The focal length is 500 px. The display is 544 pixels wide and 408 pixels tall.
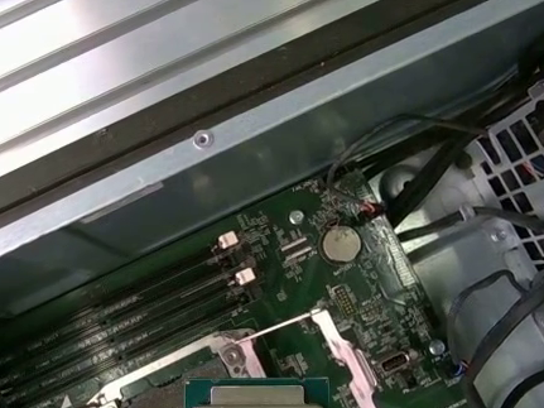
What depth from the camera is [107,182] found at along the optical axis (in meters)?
0.121

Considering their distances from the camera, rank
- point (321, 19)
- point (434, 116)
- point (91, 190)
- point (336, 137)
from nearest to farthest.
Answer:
point (91, 190) < point (336, 137) < point (434, 116) < point (321, 19)

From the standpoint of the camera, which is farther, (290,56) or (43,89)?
(43,89)

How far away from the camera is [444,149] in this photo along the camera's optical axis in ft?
0.972

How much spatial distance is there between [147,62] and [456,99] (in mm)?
179

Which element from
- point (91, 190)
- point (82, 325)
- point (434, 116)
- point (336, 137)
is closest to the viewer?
point (91, 190)

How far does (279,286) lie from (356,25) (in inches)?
6.44

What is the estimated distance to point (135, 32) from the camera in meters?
0.312

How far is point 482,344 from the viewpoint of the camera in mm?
226

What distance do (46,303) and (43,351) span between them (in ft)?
0.084

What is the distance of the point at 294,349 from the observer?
0.865 feet

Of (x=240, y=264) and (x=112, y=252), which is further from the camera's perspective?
(x=240, y=264)

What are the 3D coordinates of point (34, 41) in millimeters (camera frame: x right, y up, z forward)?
(-148, 102, 306)

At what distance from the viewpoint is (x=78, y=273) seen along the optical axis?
23.5cm

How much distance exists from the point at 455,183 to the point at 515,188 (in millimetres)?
36

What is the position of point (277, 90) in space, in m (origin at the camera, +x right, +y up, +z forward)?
(0.001, 0.029, 0.130)

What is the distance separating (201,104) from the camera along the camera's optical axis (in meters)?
0.128

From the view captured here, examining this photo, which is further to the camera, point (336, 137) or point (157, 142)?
point (336, 137)

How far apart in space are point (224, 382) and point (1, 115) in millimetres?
236

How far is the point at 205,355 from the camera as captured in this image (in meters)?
0.257

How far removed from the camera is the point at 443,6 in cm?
13.8

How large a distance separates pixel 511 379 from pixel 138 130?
0.830ft

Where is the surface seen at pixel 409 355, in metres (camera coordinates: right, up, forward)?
(0.070, -0.077, 0.257)
